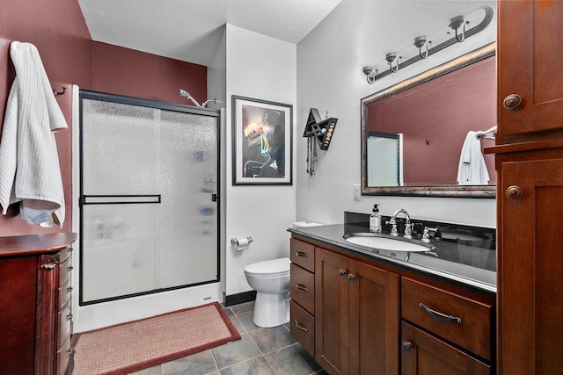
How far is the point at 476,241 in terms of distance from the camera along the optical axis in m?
1.22

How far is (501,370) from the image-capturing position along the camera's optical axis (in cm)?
66

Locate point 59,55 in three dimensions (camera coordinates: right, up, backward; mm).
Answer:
(-1564, 929, -1800)

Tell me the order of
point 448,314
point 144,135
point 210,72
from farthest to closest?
point 210,72 → point 144,135 → point 448,314

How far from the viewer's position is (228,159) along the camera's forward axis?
2.46 m

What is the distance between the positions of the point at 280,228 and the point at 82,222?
174 cm

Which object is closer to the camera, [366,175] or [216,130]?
[366,175]

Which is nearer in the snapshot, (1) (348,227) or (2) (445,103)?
(2) (445,103)

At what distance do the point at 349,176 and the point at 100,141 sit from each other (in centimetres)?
206

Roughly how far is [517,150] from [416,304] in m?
0.61

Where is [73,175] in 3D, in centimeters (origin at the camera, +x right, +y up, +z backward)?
(-161, 10, -198)

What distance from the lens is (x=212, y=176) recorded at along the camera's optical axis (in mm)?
2545

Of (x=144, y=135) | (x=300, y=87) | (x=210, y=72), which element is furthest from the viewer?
(x=210, y=72)

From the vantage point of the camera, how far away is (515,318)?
2.05 ft

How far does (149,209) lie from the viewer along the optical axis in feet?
7.47

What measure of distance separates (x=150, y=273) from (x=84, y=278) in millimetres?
479

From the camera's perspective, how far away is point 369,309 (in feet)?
3.67

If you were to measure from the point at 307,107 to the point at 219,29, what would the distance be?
1202 millimetres

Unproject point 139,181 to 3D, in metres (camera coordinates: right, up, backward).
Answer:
(-1.24, 0.05, -2.23)

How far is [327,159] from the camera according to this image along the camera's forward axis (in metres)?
2.33

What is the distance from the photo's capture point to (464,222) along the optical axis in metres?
1.30

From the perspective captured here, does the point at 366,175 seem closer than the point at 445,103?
No

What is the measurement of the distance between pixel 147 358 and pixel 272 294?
3.10 ft
